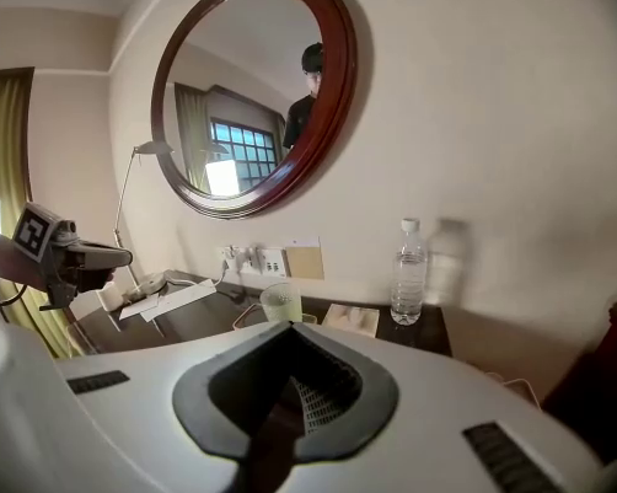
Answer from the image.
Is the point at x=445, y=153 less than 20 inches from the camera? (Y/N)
Y
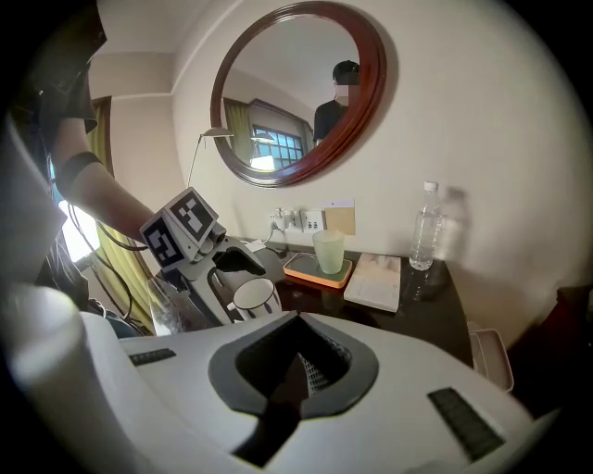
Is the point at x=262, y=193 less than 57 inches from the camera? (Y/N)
Y
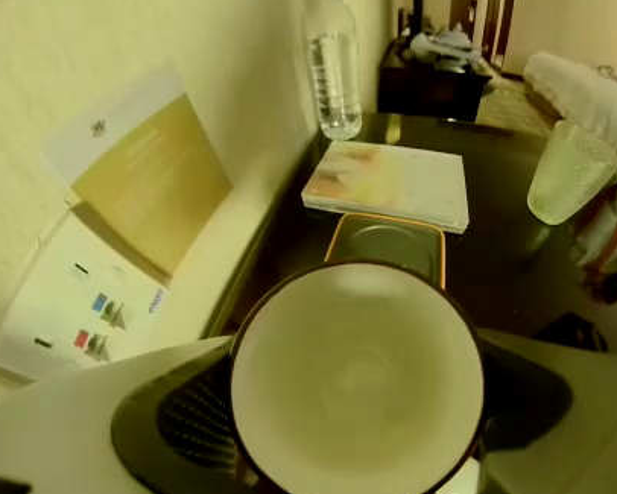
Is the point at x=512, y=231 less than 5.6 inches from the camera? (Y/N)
N
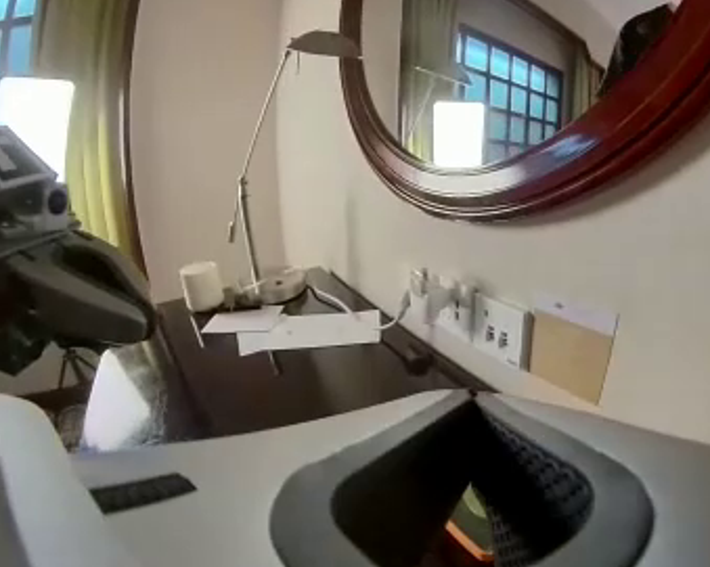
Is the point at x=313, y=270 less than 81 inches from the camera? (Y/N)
Y
